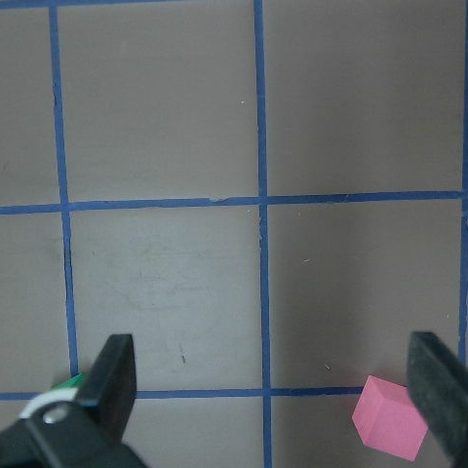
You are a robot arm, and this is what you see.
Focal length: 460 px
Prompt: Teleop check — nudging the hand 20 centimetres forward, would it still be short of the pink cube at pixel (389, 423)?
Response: yes

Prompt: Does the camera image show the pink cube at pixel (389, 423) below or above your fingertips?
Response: below

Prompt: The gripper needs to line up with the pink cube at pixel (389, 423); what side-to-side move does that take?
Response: right 14.9 centimetres

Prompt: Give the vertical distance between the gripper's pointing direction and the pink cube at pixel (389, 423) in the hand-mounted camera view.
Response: down 23.9 centimetres

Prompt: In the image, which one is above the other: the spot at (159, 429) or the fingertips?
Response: the fingertips

